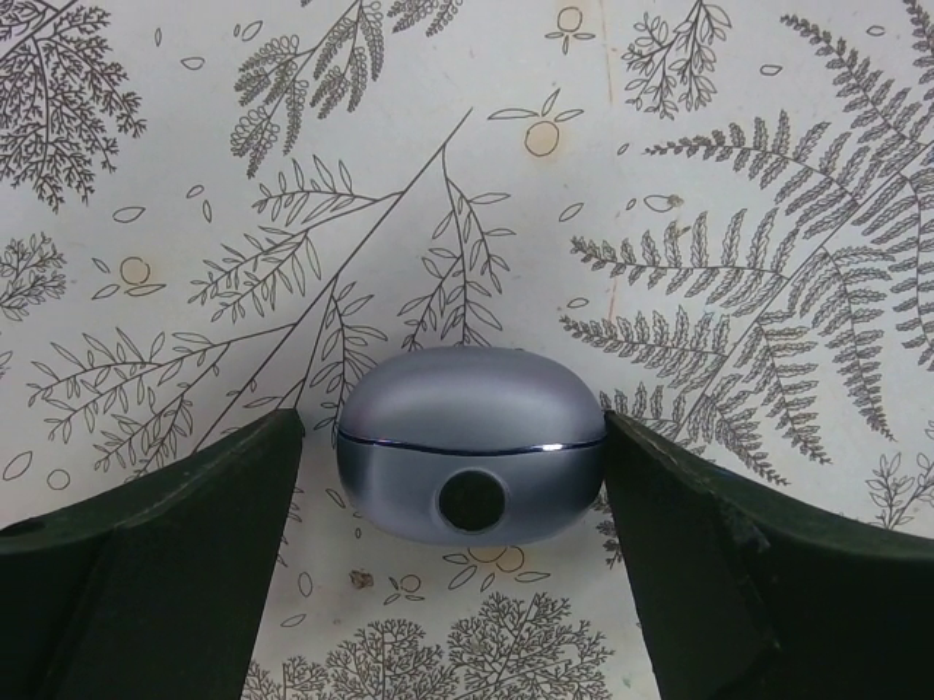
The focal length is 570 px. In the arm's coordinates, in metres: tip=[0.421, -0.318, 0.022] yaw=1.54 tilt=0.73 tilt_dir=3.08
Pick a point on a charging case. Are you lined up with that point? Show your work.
Charging case: at (469, 445)
Going straight down, the gripper lands at: (450, 424)
Gap right in the picture ≈ 0.004 m
Gap up in the picture ≈ 0.002 m
Picture right, in the arm's axes = (cos(yaw), sin(yaw)) = (cos(1.54), sin(1.54)) = (0.031, 1.000)
Picture up, in the arm's axes = (-sin(yaw), cos(yaw)) = (-1.000, 0.031)
Move = gap right × picture right + gap up × picture up = 0.004 × (0.031, 1.000) + 0.002 × (-1.000, 0.031) = (-0.002, 0.004) m
Target = tip + move = (0.421, -0.318) + (-0.002, 0.004) = (0.419, -0.314) m
Length of the move = √((-0.002)² + 0.004²) = 0.004 m
Lined up (within 0.02 m)? 0.004 < 0.02, so yes
